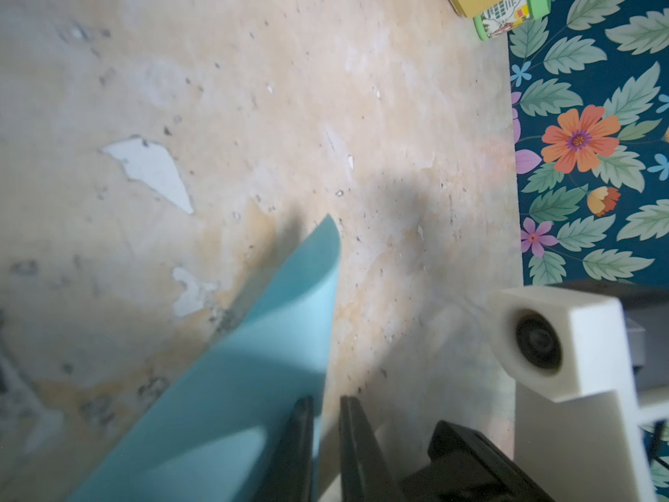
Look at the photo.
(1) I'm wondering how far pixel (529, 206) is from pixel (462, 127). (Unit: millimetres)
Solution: roughly 355 mm
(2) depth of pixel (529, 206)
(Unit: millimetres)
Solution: roughly 496 mm
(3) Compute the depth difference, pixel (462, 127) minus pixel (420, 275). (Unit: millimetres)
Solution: roughly 66 mm
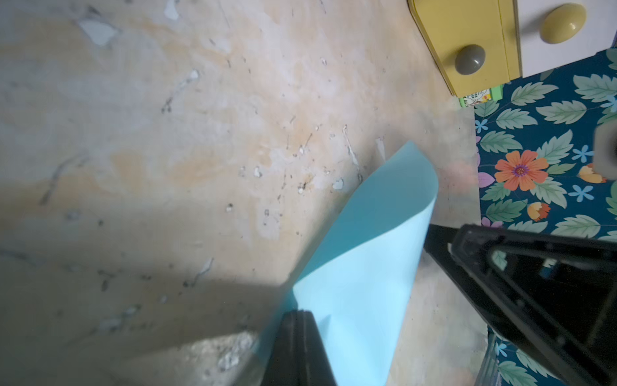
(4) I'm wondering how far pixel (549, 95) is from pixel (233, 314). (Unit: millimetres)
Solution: roughly 767 mm
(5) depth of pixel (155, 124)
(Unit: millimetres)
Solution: roughly 69 mm
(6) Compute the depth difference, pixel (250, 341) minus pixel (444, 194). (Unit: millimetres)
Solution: roughly -212 mm
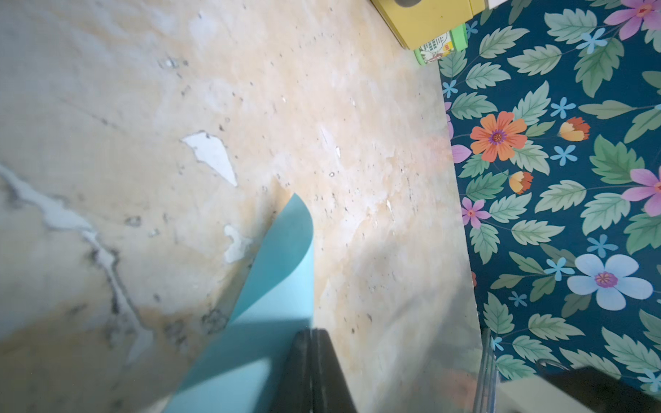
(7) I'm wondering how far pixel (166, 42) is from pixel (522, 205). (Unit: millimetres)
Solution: roughly 611 mm
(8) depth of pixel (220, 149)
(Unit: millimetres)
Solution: roughly 77 mm
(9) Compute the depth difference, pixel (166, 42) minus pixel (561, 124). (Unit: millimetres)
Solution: roughly -400 mm
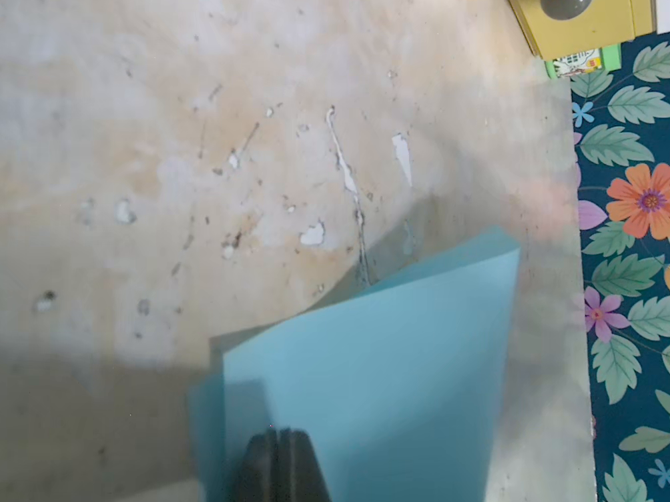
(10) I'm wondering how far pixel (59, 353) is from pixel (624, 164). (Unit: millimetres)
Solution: roughly 717 mm
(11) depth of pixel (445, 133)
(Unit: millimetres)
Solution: roughly 195 mm
